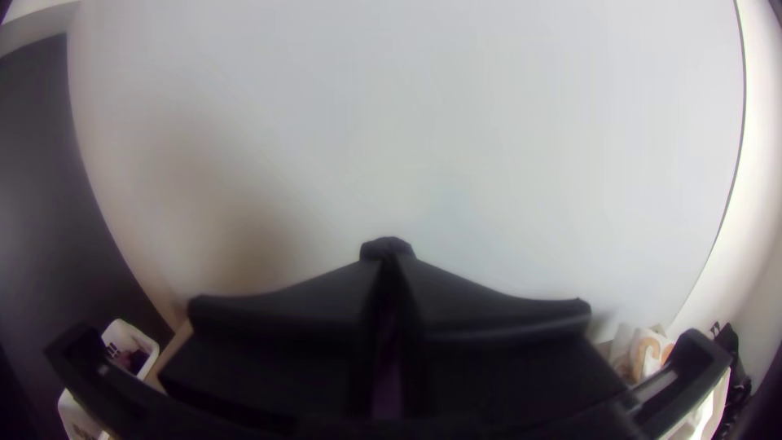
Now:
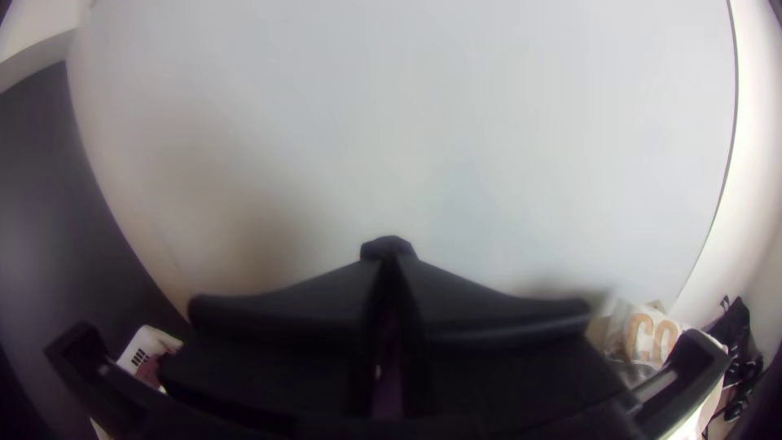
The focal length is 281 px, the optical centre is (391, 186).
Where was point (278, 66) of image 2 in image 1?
[285, 51]
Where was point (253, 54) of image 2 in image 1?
[260, 36]
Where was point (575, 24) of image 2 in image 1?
[601, 39]
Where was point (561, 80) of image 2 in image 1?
[584, 94]
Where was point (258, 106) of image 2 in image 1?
[259, 94]
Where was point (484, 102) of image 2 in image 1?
[505, 110]
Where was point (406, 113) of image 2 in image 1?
[422, 115]
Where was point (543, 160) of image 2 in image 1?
[559, 176]
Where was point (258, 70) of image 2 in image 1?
[263, 54]
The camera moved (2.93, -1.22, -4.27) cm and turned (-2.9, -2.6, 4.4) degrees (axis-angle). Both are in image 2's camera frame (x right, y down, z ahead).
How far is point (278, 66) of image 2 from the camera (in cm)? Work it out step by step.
Same point in image 1: (285, 51)
Lens distortion: too large to triangulate
Depth ≈ 42.7 cm
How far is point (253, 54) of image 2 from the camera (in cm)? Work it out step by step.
Same point in image 1: (260, 36)
Lens distortion: too large to triangulate
Depth ≈ 42.3 cm
